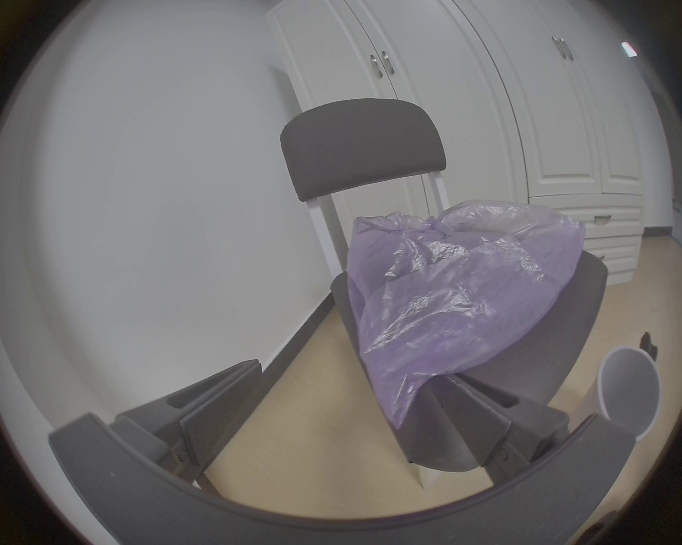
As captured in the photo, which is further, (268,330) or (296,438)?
(268,330)

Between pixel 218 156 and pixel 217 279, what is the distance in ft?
1.509

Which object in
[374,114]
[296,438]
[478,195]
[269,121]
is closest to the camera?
[374,114]

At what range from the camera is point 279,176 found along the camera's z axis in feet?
2.655

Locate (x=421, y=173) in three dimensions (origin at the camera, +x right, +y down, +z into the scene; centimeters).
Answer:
(20.1, -25.0, 40.2)

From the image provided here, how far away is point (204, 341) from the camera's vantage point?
47.5cm

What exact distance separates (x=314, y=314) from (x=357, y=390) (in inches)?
18.59

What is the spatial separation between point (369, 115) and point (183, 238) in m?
0.606

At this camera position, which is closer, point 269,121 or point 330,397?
point 330,397

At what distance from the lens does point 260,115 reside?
2.265 feet

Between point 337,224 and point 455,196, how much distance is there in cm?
53.3

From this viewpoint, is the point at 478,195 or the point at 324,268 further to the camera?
the point at 324,268

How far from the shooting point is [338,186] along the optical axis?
0.354 meters

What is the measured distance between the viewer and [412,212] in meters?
0.684

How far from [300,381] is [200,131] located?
103.6 cm

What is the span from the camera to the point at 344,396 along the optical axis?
55.5 cm

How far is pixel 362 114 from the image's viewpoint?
322 mm

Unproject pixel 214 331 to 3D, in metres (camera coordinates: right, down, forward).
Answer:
(-0.409, 0.190, 0.509)

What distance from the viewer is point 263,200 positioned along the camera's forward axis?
723 mm

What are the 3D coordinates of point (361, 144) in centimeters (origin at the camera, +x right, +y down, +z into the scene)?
(4.2, -26.8, 33.5)

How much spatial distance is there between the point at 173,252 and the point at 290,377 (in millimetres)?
636

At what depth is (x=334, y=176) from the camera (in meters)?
0.341

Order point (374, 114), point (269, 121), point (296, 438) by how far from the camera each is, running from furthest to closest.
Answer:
1. point (269, 121)
2. point (296, 438)
3. point (374, 114)
